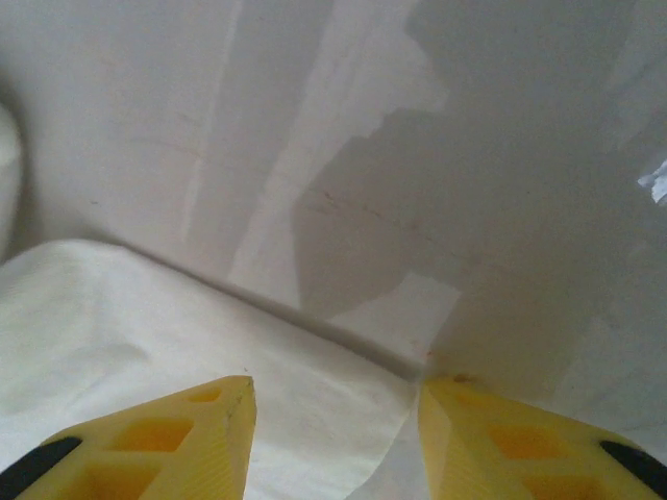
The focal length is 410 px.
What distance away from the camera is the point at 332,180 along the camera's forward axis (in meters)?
0.079

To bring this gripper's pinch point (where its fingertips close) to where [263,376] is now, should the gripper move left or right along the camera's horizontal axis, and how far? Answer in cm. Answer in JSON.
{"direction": "left", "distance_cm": 2.0}

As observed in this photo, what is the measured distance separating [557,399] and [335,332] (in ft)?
0.164

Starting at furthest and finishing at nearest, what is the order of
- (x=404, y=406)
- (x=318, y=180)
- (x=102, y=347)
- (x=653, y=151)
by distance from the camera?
(x=102, y=347), (x=404, y=406), (x=318, y=180), (x=653, y=151)

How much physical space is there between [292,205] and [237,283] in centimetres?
2.8

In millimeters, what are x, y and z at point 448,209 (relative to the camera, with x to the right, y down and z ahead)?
(21, -7, 75)

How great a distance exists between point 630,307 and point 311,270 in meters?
0.061

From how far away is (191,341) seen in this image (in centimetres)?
11.7

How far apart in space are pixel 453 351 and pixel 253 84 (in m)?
0.068

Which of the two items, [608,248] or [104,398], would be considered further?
[104,398]

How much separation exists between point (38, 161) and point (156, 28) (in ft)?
0.177

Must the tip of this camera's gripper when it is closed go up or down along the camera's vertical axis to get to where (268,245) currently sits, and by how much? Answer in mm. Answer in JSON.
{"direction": "up", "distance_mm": 35}

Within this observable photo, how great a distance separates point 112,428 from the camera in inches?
2.65

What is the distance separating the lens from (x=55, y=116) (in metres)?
0.095

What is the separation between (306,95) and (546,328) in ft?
0.208

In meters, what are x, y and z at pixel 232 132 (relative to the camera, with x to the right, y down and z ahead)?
(-0.020, -0.023, 0.082)

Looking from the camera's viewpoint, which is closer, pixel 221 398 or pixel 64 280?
pixel 221 398

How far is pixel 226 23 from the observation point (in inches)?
2.82

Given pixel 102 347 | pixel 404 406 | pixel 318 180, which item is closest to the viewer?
pixel 318 180

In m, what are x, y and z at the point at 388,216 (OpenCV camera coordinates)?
(0.011, -0.007, 0.079)

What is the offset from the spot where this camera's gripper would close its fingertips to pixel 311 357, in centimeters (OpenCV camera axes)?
(-0.7, -0.6, 1.0)

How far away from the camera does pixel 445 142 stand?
0.069m

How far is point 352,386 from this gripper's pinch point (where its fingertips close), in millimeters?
10

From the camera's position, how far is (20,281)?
0.122 m

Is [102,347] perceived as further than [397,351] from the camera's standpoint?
Yes

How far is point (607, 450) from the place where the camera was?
62 mm

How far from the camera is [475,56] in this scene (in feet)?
0.203
